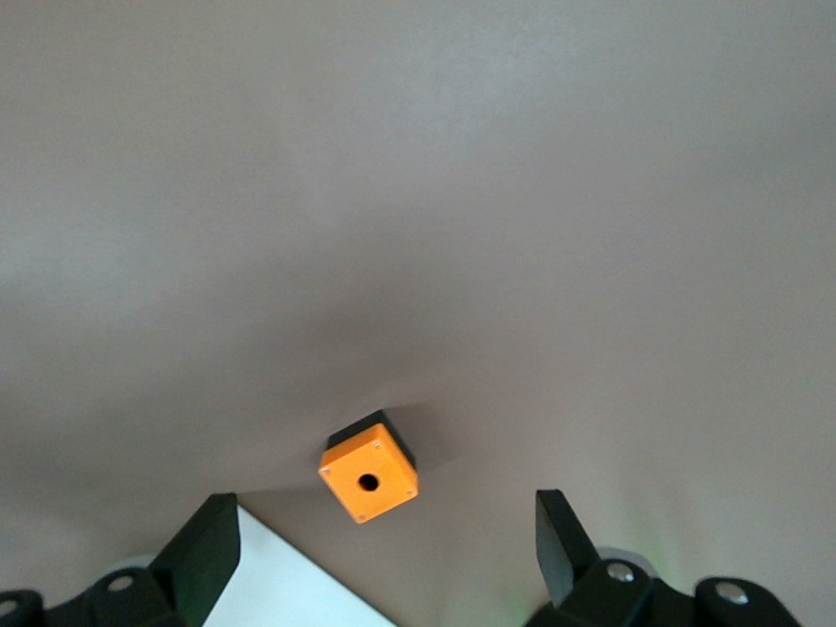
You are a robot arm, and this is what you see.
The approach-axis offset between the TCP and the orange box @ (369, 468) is 32.9 centimetres.
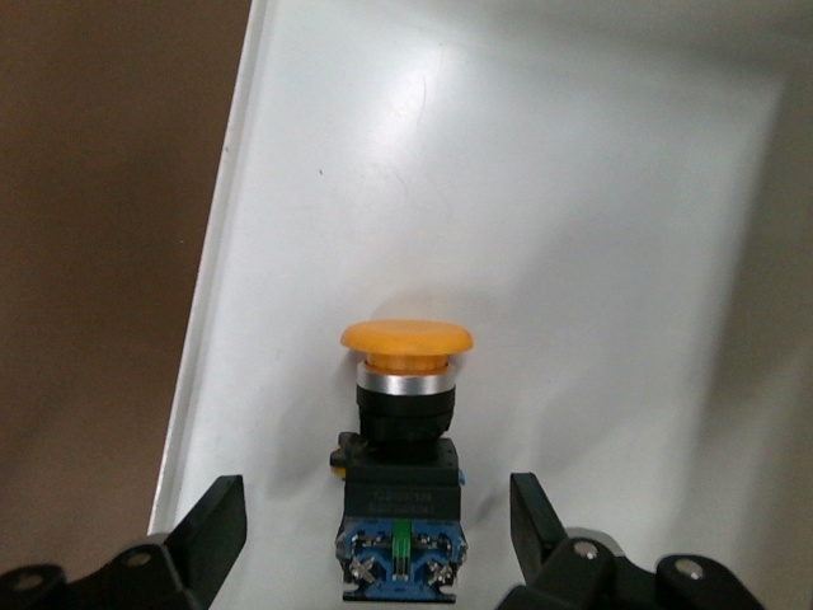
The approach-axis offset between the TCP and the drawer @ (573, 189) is 1.3 centimetres.
